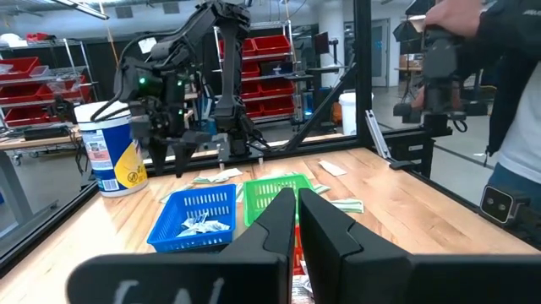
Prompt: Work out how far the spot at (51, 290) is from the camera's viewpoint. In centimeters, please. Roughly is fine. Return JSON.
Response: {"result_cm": 35}

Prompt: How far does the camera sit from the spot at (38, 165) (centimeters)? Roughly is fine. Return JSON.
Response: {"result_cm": 347}

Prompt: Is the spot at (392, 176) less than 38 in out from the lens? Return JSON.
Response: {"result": true}

